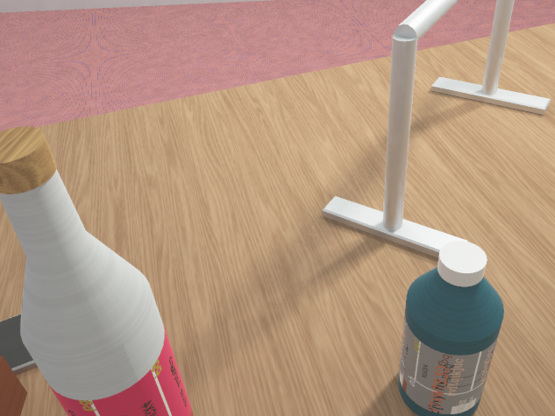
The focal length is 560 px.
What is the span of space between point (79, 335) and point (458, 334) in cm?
24.2

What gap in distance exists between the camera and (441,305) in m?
0.38

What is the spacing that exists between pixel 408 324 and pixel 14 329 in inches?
15.01

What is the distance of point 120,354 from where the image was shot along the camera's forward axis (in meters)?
0.30

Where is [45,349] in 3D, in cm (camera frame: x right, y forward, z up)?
(-12.4, 29.5, -7.5)

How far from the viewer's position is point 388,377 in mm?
483

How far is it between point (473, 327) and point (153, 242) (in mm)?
381

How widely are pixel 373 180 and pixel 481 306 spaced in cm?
33.0

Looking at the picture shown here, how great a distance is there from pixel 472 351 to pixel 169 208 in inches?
16.14

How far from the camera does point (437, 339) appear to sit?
38.4cm

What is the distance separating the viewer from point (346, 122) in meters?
0.80

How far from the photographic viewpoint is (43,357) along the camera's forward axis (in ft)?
0.98

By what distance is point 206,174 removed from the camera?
2.394 ft

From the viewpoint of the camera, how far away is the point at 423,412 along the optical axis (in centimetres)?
44.7

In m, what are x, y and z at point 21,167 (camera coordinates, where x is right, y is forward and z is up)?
(-0.112, 0.243, 0.018)

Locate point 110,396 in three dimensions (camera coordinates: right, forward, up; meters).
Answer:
(-0.096, 0.320, -0.108)

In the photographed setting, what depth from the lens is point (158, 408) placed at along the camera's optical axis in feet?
1.16

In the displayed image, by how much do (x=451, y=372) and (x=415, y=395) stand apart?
0.05m
